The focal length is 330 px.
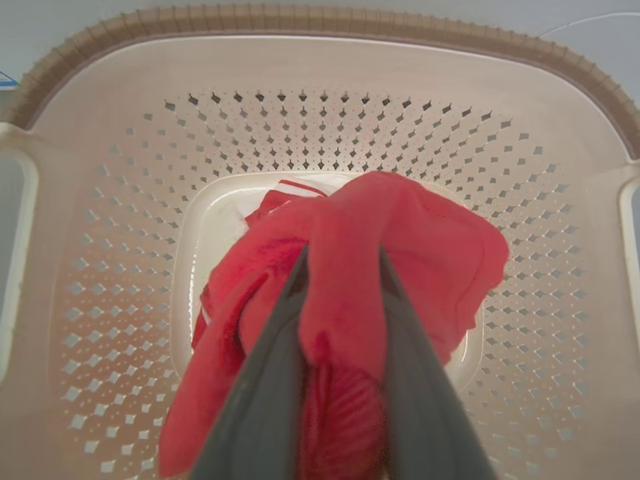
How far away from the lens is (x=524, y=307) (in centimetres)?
22.1

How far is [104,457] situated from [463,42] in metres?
0.279

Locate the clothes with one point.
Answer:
(445, 267)

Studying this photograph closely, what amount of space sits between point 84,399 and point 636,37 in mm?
394

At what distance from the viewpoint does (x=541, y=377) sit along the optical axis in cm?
19.7

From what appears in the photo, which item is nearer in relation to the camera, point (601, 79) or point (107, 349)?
point (601, 79)

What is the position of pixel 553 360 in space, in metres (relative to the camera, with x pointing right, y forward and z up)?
(0.145, 0.191, -0.075)

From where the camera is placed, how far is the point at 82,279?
191 millimetres

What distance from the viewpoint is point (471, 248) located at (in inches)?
5.01

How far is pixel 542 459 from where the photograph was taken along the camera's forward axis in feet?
0.545

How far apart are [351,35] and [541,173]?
144 mm

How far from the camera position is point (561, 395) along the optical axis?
179 mm

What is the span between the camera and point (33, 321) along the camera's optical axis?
0.160 m

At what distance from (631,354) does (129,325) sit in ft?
0.955

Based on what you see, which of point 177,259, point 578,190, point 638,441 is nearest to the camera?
point 638,441

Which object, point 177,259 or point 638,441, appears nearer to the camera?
point 638,441

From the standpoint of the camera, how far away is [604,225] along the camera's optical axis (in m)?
0.164

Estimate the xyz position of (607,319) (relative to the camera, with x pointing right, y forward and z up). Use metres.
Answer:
(0.155, 0.161, -0.043)
